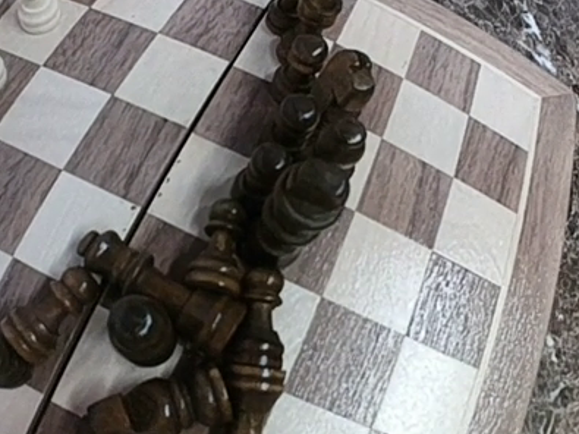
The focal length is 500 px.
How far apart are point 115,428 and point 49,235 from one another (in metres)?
0.060

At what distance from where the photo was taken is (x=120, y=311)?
12.0 cm

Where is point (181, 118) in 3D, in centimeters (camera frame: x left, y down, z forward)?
(3.5, -3.2, 15.8)

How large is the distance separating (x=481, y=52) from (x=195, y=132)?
0.131 meters

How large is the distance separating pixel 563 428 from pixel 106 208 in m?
0.198

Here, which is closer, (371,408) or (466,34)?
(371,408)

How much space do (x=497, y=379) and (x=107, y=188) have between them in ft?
0.459

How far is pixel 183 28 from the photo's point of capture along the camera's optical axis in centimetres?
17.1

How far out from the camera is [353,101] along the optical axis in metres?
0.140

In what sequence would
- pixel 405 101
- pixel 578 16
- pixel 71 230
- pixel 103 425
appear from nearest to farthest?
pixel 103 425 → pixel 71 230 → pixel 405 101 → pixel 578 16

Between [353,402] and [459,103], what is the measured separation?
12.0cm

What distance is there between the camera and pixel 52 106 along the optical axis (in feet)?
0.491

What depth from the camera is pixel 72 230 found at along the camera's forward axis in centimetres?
13.8

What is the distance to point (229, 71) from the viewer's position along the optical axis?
0.169 metres

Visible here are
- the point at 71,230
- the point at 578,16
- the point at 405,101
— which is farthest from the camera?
the point at 578,16

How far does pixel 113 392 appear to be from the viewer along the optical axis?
0.125 m

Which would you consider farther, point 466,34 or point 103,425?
point 466,34

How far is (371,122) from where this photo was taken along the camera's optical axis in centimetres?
17.5

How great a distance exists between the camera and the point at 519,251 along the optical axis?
172 millimetres

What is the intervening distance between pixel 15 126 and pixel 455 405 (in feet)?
0.549

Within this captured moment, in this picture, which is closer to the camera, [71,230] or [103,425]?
[103,425]

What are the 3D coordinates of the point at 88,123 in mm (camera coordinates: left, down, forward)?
(64, -30, 150)

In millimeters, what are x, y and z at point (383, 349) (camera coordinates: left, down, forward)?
(-29, 40, 148)
